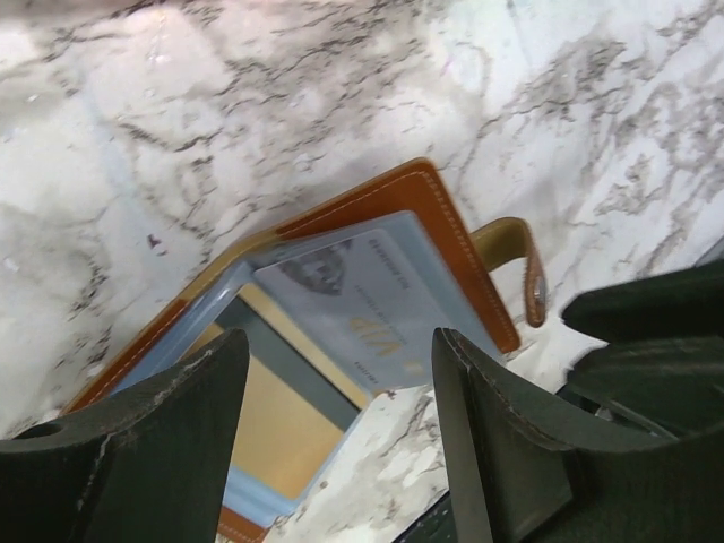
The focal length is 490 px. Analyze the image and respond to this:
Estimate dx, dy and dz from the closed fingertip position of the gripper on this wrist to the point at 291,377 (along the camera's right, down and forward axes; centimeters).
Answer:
(-2.2, 2.1, 4.3)

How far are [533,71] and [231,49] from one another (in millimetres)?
161

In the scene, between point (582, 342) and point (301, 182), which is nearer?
point (301, 182)

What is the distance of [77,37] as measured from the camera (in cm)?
13.7

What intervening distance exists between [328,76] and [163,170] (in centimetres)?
7.1

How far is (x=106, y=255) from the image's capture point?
154 mm

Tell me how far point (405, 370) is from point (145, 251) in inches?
4.41

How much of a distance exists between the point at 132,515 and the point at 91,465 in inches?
0.64

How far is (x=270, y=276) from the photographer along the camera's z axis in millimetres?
173

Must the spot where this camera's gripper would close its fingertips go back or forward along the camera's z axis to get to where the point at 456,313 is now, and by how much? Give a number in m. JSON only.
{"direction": "forward", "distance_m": 0.026}

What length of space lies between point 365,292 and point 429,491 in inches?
6.59

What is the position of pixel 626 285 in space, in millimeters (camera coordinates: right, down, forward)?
(84, 5, 154)

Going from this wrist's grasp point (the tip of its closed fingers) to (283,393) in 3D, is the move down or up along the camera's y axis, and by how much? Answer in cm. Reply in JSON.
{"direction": "down", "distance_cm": 2.7}

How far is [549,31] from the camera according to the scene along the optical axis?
0.822ft

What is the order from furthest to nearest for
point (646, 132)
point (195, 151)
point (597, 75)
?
point (646, 132), point (597, 75), point (195, 151)

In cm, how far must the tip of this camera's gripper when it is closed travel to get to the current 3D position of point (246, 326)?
4.4

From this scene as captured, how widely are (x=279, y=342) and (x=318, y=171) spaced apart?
0.07m

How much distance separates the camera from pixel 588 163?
299 mm

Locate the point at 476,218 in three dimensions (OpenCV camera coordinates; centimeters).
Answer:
(5.9, -2.7, 25.1)

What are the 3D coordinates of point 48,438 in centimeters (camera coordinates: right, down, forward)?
(-4.4, 2.3, 6.8)

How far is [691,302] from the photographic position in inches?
5.76

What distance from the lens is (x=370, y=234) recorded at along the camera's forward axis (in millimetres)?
151

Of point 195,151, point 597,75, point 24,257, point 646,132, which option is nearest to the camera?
point 24,257

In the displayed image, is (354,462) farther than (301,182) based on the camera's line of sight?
Yes

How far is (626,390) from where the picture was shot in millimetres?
137

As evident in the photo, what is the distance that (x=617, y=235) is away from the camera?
34.2 cm

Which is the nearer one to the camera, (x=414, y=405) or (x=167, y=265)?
(x=167, y=265)
